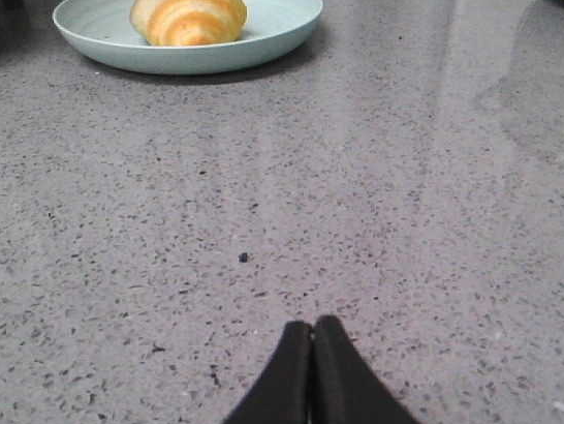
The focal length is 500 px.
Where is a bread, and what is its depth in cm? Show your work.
Position in the image: (173, 12)
Opposite edges: (130, 13), (246, 13)
Size in pixels = 246 − 130 = 116 px
Real size ≈ 8.5 cm
Depth = focal length × real size ÷ size in pixels = 500 × 8.5 ÷ 116 = 36.6 cm
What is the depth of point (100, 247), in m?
0.20
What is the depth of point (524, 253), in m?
0.20
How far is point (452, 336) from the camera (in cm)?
17.0
